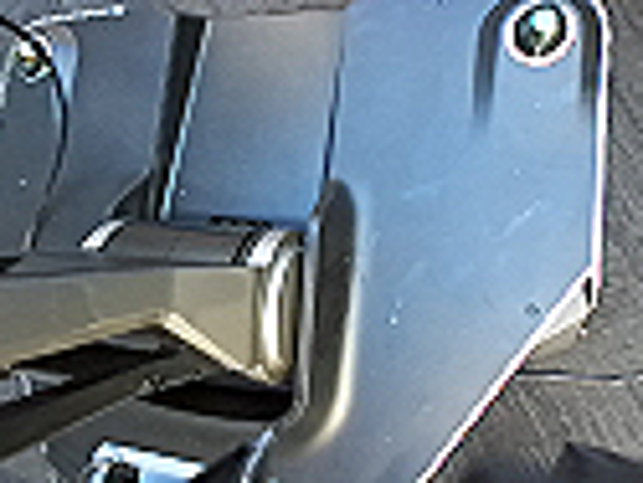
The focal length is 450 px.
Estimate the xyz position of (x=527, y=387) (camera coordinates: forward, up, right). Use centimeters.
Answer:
(60.5, -20.2, 28.4)

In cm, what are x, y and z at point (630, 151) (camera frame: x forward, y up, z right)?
(59.6, 12.3, 42.2)

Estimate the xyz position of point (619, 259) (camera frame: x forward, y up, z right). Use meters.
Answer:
(0.584, -0.024, 0.399)

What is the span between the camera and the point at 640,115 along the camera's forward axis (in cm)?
59.3

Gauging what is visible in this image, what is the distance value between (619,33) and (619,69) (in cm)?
5.1

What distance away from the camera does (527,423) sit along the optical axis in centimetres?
60.4

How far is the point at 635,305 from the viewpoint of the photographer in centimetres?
57.2

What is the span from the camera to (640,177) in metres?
0.587

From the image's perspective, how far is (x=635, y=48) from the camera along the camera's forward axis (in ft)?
1.969

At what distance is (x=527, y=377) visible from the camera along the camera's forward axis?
609 mm

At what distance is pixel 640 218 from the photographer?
1.902 ft

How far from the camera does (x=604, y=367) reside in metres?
0.579

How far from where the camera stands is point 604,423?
22.61 inches

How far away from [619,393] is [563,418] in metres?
0.079

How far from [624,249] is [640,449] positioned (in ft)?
0.860
